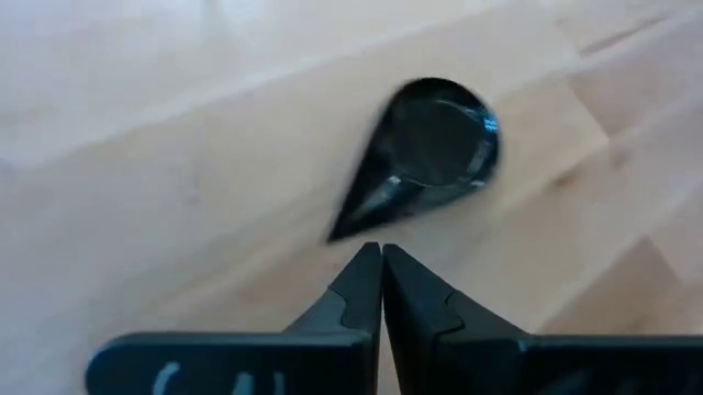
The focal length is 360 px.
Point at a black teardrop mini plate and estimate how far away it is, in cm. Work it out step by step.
Pixel: (437, 145)
Opposite edges: (365, 150), (468, 194)
Apparent span = sqrt((468 - 365)^2 + (194 - 150)^2) = 112 px
Real span: about 4.5 cm
Depth = focal length * real span / apparent span = 360 * 4.5 / 112 = 14.5 cm
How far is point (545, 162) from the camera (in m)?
0.17
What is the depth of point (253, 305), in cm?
11.4
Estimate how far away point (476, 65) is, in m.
0.17
